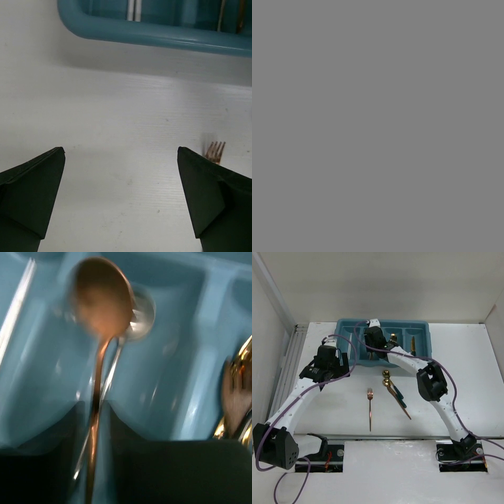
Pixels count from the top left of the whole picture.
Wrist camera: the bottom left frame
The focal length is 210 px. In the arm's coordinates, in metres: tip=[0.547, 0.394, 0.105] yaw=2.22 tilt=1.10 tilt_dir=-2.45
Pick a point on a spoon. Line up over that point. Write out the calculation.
Spoon: pixel (102, 297)
Spot straight below the gripper: (99, 410)
Error right in the image ≈ 0.010 m
Error up in the image ≈ 0.066 m
Image right, in the arm's axes = (cos(yaw), sin(yaw)) = (cos(2.22), sin(2.22)) = (-0.605, 0.797)
Image up, in the arm's axes = (-sin(yaw), cos(yaw)) = (-0.797, -0.605)
Move = error right · image right + error up · image up = 0.010 · (-0.605, 0.797) + 0.066 · (-0.797, -0.605) = (-0.059, -0.032) m
New position = tip + move = (0.547, 0.394) + (-0.059, -0.032) = (0.488, 0.362) m
Distance to move = √((-0.059)² + (-0.032)²) = 0.067 m
Lined up to begin with (within 0.02 m)? 0.067 ≥ 0.02, so no
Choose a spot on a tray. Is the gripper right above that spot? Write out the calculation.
Tray: pixel (210, 329)
Spot straight below the gripper: (99, 410)
Error right in the image ≈ 0.088 m
Error up in the image ≈ 0.054 m
Image right, in the arm's axes = (cos(yaw), sin(yaw)) = (cos(2.22), sin(2.22)) = (-0.605, 0.797)
Image up, in the arm's axes = (-sin(yaw), cos(yaw)) = (-0.797, -0.605)
Move = error right · image right + error up · image up = 0.088 · (-0.605, 0.797) + 0.054 · (-0.797, -0.605) = (-0.096, 0.037) m
New position = tip + move = (0.547, 0.394) + (-0.096, 0.037) = (0.451, 0.431) m
Distance to move = √((-0.096)² + 0.037²) = 0.103 m
Lined up (within 0.02 m)? 0.103 ≥ 0.02, so no
